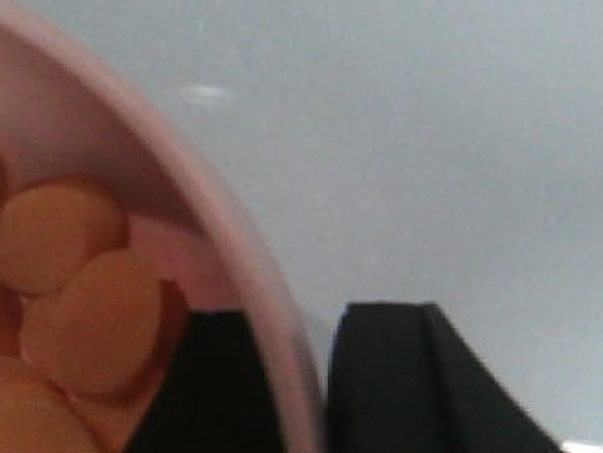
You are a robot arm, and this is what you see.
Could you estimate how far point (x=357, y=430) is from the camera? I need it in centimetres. 9.7 centimetres
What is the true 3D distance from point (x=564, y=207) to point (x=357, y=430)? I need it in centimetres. 9.6 centimetres
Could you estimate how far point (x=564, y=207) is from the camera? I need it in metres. 0.177 metres
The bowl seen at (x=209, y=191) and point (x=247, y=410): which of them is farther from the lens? the bowl seen at (x=209, y=191)
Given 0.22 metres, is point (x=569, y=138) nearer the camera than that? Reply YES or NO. YES
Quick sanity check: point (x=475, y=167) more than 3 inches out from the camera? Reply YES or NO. YES
